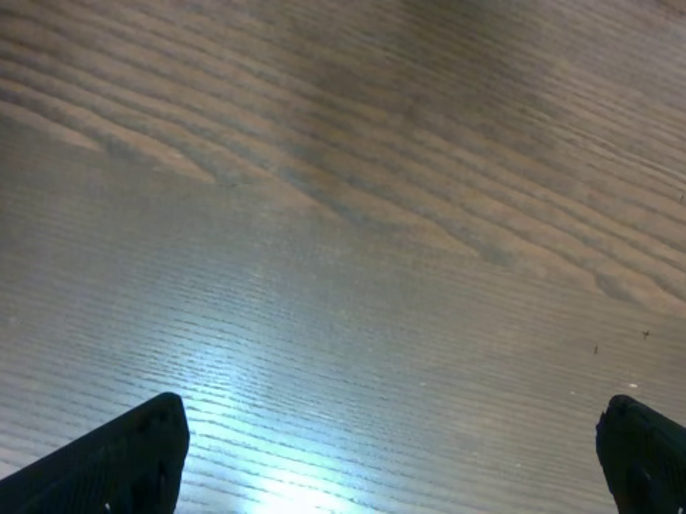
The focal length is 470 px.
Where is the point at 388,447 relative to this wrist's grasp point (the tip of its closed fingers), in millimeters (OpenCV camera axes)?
(19, 83, 188)

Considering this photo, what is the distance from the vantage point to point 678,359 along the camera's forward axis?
29.2 cm

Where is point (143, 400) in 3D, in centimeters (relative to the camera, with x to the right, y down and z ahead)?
(-11.1, 8.1, 27.2)

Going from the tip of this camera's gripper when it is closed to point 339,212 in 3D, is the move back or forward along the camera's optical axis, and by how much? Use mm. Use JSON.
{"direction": "forward", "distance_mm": 179}

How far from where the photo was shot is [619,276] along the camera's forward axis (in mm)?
287

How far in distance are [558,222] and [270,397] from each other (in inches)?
8.13

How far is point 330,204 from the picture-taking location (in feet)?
0.90

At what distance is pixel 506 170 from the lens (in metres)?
0.28

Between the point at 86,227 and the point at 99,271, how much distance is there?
2.5cm

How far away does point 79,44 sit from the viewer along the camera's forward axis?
0.856 feet

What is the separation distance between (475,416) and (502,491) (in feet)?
0.18

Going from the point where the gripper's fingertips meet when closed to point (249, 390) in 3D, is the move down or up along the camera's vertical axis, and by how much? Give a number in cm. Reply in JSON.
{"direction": "down", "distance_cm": 4.4}

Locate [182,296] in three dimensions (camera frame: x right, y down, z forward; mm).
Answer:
(-89, 22, 271)

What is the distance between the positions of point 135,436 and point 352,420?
21.4cm

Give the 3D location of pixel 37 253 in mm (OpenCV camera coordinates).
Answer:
(-163, -2, 265)

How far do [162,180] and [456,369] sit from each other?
20.4 centimetres

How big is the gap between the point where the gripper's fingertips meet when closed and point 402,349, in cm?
18.9

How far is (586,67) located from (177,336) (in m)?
0.30

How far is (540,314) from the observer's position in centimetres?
28.5

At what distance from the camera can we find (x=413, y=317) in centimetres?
28.0

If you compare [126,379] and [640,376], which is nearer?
[126,379]

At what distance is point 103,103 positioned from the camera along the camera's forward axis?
0.26 metres

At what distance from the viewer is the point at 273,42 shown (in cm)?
26.7
